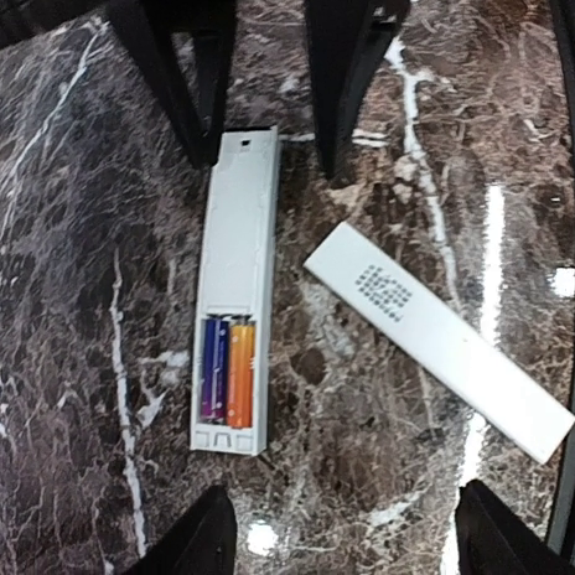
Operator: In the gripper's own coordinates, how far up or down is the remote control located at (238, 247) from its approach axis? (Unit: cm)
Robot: It's 2.6cm up in the gripper's frame.
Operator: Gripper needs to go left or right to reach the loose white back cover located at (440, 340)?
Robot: Right, that's it.
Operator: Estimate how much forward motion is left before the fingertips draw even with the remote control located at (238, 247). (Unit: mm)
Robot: 108mm in the pointing direction.
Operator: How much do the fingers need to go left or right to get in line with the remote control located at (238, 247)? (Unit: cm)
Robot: Something like 4.5cm to the left.
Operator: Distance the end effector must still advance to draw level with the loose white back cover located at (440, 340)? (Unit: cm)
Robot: Close to 9.8cm.
